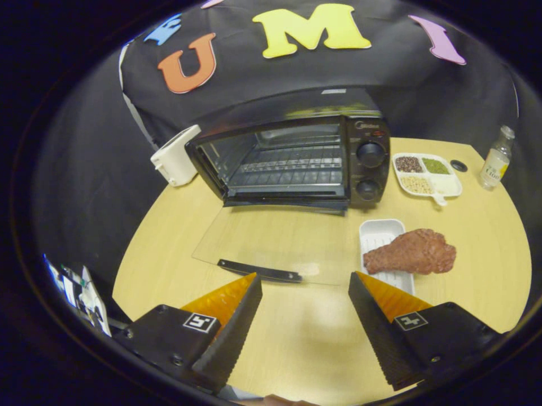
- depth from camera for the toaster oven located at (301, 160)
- The toaster oven located at (301, 160) sits about 39.8 centimeters away.
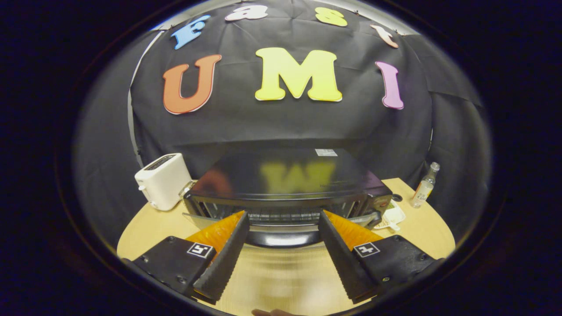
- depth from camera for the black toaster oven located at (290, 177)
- The black toaster oven located at (290, 177) sits about 23.1 centimeters away.
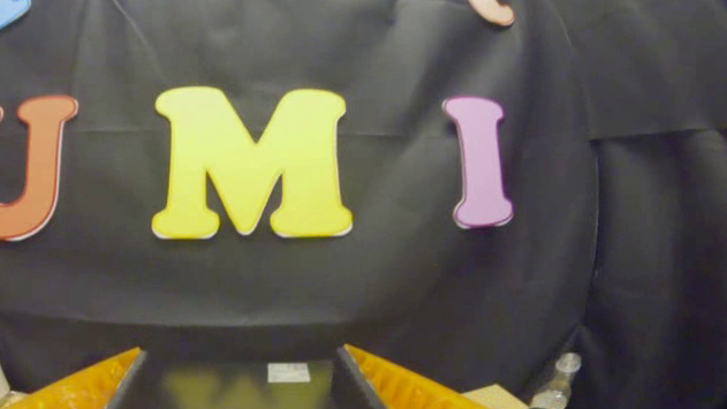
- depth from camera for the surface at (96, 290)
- The surface at (96, 290) sits about 48.5 centimeters away.
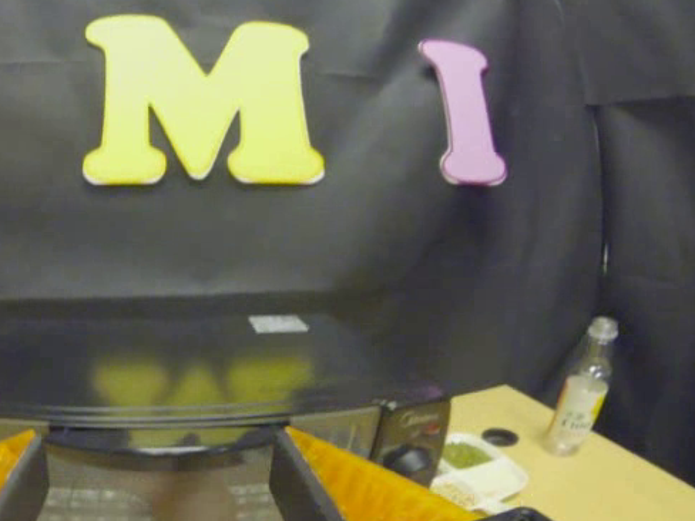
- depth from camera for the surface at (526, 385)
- The surface at (526, 385) sits about 93.0 centimeters away.
